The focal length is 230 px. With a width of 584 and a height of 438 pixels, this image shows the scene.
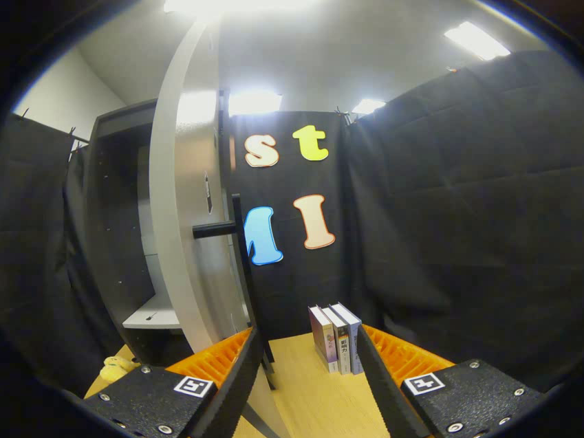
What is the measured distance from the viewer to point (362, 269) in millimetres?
1075

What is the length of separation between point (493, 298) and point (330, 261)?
2.548 feet

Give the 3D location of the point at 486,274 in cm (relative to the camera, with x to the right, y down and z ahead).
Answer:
(67.5, 20.8, 54.7)

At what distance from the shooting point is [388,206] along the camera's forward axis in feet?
3.235

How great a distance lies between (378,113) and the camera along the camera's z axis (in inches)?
39.01

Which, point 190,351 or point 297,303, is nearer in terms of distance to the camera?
point 190,351

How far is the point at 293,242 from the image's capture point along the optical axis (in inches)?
42.11

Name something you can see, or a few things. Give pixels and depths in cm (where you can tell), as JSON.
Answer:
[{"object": "dark cabinet", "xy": [117, 219]}, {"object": "wooden tabletop", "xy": [307, 397], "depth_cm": 41.7}, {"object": "black bar handle", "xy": [241, 254]}, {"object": "pale shelf", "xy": [152, 316], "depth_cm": 46.2}]

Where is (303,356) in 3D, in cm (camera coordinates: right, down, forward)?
(2.6, 53.5, 63.4)

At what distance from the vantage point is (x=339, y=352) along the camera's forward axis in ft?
1.611

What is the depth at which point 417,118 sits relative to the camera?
2.595 ft

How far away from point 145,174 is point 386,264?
3.603 ft

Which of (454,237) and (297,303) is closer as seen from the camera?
(454,237)

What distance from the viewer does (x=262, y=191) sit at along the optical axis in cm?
108.9

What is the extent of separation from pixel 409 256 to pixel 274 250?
62.2 centimetres

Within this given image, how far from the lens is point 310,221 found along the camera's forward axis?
43.42 inches

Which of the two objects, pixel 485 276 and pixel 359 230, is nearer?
pixel 485 276

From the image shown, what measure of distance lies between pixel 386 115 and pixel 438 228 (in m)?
0.675
